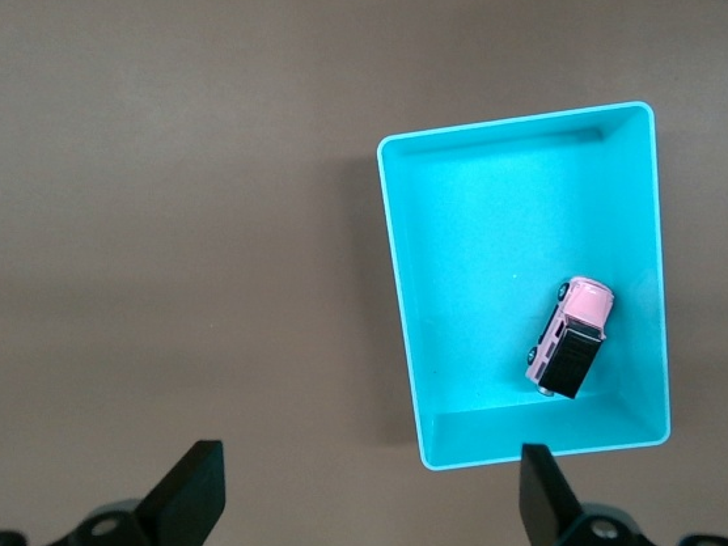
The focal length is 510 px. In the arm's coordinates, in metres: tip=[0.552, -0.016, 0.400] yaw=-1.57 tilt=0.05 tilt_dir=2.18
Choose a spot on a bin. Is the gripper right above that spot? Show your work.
Bin: pixel (405, 297)
Going straight down, the gripper lands at: (410, 277)
Gap right in the picture: about -0.004 m
Gap up in the picture: about -0.013 m
Picture right, in the arm's axes = (cos(yaw), sin(yaw)) = (cos(-1.57), sin(-1.57)) = (0.001, -1.000)
Picture up, in the arm's axes = (-sin(yaw), cos(yaw)) = (1.000, 0.001)
Move = gap right * picture right + gap up * picture up = -0.004 * (0.001, -1.000) + (-0.013) * (1.000, 0.001) = (-0.013, 0.004) m
New position = tip + move = (0.552, -0.016) + (-0.013, 0.004) = (0.539, -0.012) m
Distance to move = sqrt((-0.013)^2 + 0.004^2) = 0.014 m
Lined up (within 0.02 m)? 0.014 < 0.02, so yes
